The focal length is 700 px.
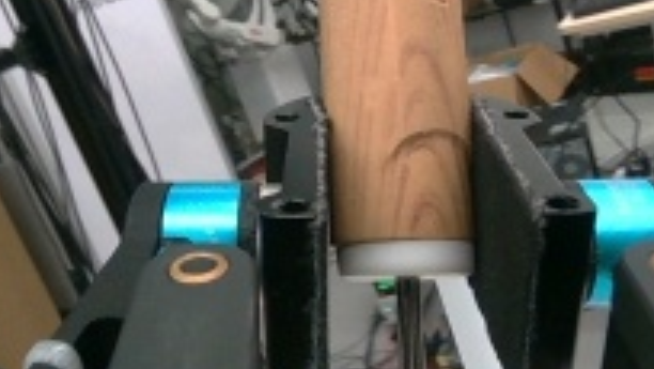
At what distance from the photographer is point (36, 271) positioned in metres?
2.17

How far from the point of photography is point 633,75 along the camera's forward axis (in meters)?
2.61

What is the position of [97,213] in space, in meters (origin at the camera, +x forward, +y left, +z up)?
(1.619, 0.530, -0.065)

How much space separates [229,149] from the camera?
3135mm

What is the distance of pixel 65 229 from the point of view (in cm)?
143.2

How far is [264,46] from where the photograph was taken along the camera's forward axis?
2.97m

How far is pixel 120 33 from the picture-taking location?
2.36 metres

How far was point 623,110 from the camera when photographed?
2455 millimetres

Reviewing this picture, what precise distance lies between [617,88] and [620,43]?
170 millimetres

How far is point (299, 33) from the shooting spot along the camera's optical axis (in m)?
3.14

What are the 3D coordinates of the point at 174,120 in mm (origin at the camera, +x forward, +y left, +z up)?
(2535, 555, 236)

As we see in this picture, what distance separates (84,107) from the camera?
1.43m

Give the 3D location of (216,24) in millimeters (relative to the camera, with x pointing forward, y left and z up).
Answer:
(2882, 463, 674)
